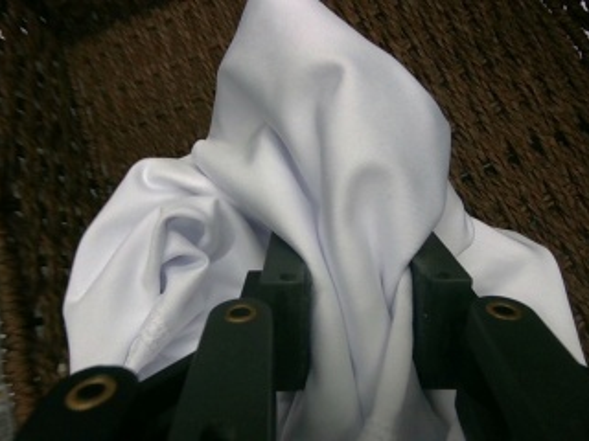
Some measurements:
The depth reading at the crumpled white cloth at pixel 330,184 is 0.087 metres.
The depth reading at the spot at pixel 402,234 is 0.088 metres.
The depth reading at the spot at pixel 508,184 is 0.178 metres.
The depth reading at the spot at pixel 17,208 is 0.155 metres.
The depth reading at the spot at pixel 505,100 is 0.188 metres.
